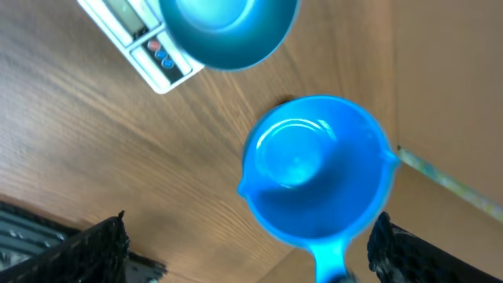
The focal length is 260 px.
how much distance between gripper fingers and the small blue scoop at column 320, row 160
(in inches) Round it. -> 4 inches
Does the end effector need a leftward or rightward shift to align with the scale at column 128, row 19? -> Left
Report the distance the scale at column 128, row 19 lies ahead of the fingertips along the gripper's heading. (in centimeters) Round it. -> 26 centimeters
